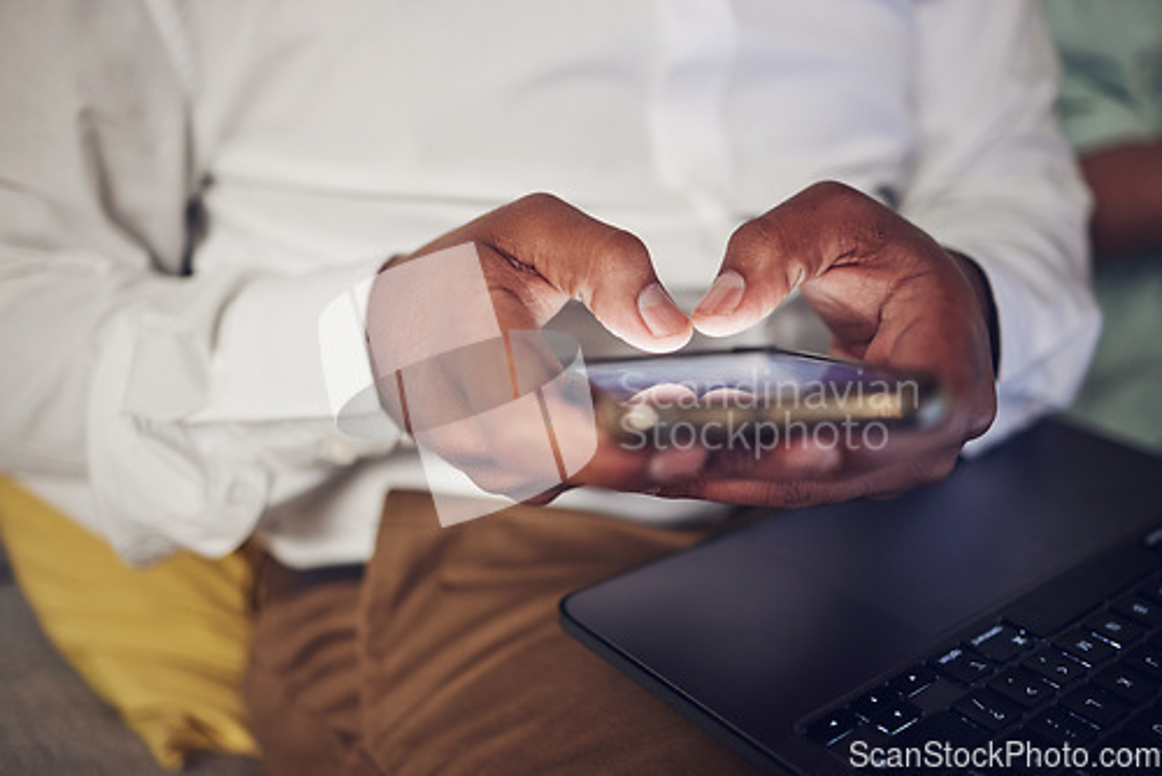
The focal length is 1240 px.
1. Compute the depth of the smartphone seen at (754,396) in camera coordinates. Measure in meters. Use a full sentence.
The smartphone seen at (754,396) has a depth from the camera of 0.289 meters.
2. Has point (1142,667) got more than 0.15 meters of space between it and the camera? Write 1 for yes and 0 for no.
1
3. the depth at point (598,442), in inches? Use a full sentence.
The distance between the lens and point (598,442) is 11.6 inches.
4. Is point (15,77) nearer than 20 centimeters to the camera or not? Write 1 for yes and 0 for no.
0
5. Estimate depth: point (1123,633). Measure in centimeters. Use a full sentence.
Measured from the camera, point (1123,633) is 36.9 centimeters away.
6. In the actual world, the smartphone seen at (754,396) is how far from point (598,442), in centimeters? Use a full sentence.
The distance from the smartphone seen at (754,396) to point (598,442) is 3.8 centimeters.
